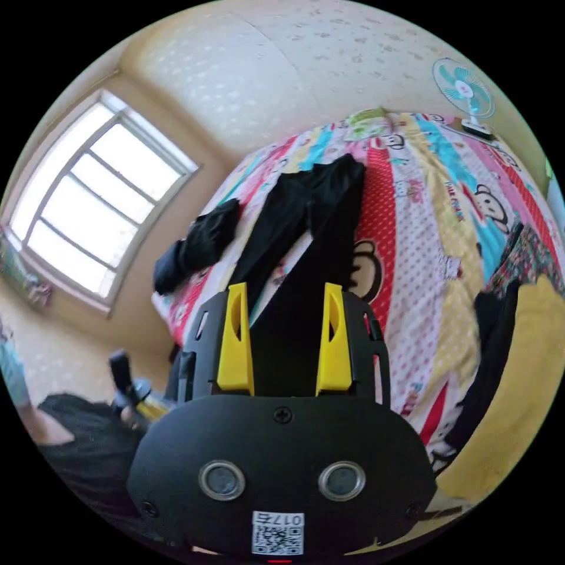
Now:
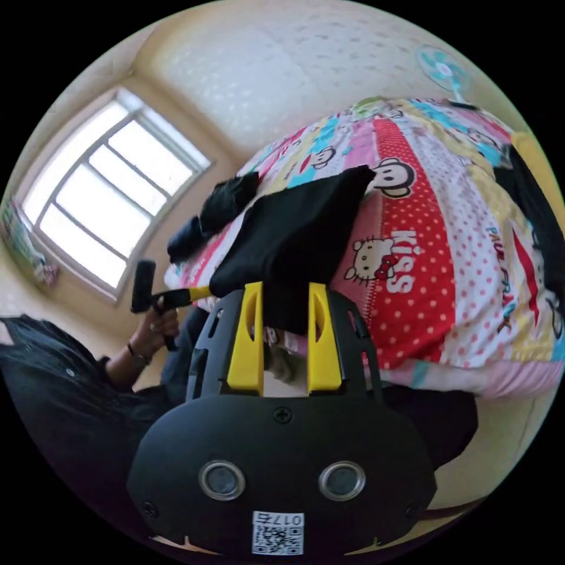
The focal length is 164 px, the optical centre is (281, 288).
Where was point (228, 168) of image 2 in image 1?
[216, 171]
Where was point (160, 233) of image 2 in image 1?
[149, 242]
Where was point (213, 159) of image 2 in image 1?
[200, 163]
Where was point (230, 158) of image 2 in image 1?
[218, 160]
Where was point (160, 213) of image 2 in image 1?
[147, 221]
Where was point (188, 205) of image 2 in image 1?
[175, 214]
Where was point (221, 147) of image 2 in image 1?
[209, 148]
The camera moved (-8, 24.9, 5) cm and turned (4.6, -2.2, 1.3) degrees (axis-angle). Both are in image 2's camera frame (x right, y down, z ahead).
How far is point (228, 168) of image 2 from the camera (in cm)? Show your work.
Same point in image 1: (216, 171)
Lens distortion: too large to triangulate
Depth by eye ≈ 174.9 cm
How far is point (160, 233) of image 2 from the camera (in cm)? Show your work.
Same point in image 1: (149, 242)
Lens distortion: too large to triangulate
Depth by eye ≈ 146.5 cm
